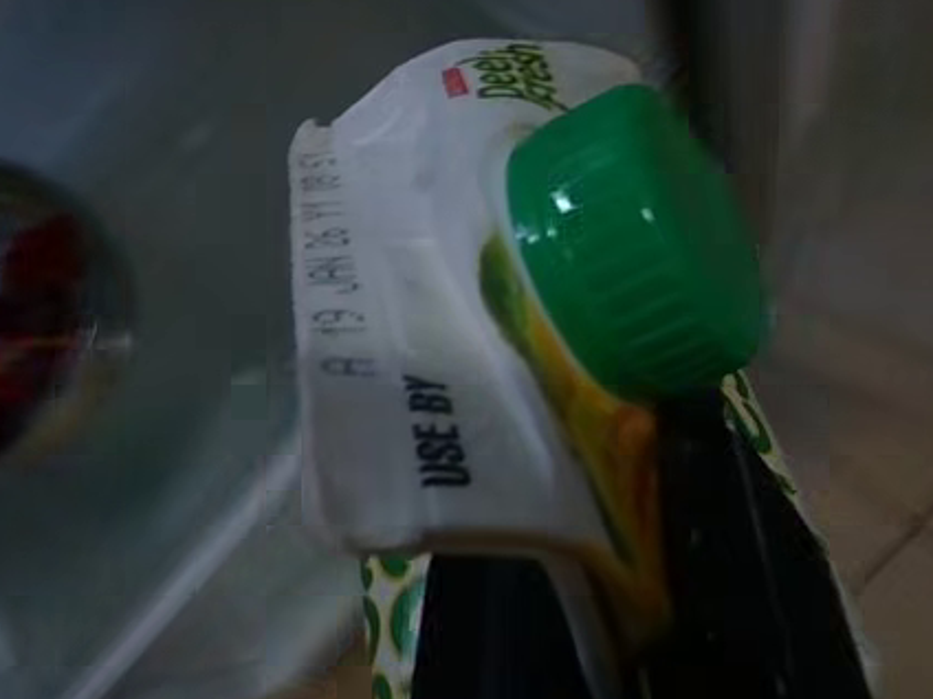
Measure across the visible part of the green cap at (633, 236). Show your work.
True size: about 2.4 cm
Edge pixels: (576, 109), (701, 388)
Size in the image = sqrt((701 - 576)^2 + (388 - 109)^2) = 306 px
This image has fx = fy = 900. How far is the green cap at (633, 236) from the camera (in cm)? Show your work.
Distance from the camera = focal length * true size / size in the image = 900 * 2.4 / 306 = 7.1 cm
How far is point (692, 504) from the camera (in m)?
0.07
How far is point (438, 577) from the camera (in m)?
0.06
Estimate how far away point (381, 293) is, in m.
0.07
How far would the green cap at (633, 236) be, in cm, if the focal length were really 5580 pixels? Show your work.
Distance from the camera = focal length * true size / size in the image = 5580 * 2.4 / 306 = 43.8 cm
